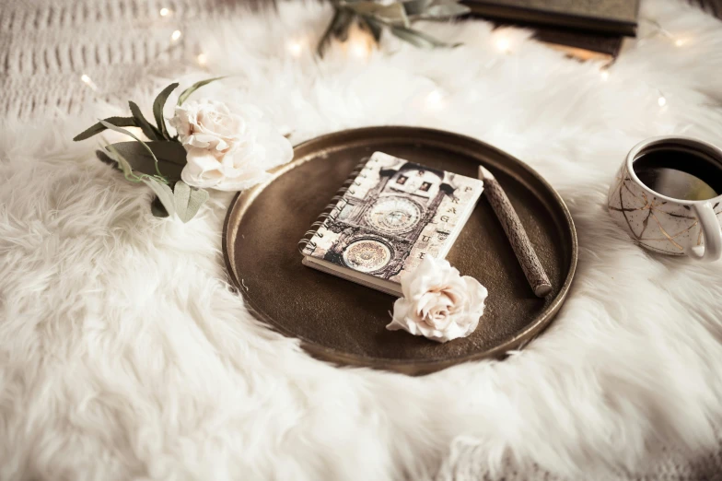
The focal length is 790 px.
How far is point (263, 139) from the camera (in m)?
0.68
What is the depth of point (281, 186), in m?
0.73
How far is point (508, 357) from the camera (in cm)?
60.7
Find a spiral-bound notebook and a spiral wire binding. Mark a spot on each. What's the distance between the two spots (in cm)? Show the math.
Spiral-bound notebook: pixel (390, 222), depth ≈ 68.2 cm
Spiral wire binding: pixel (331, 206), depth ≈ 70.2 cm
Offset in the image plane ≈ 5.3 cm
Depth offset = 70.2 - 68.2 = 2.0 cm
Total distance = sqrt(offset in the image plane^2 + depth offset^2) = sqrt(5.3^2 + 2.0^2) = 5.7 cm
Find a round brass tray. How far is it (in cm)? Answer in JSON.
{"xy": [366, 310], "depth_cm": 63.3}
